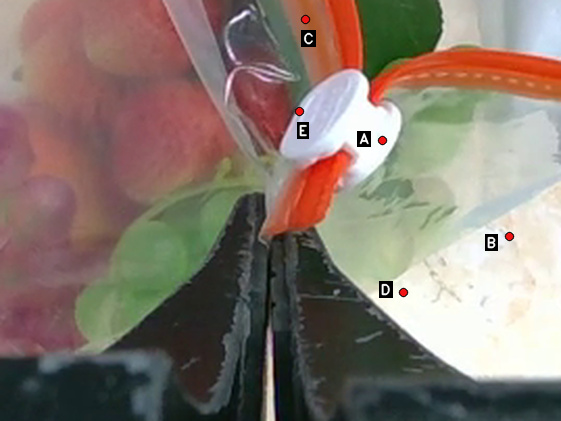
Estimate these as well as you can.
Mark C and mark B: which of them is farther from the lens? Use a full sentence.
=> Of mark C and mark B, the one farther from the camera is mark B.
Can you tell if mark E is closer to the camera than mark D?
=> yes
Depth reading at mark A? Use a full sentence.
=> The camera's distance to mark A comes out to 11.4 centimeters.
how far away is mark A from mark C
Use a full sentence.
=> Taking depth into account, mark C and mark A are 2.4 centimeters apart.
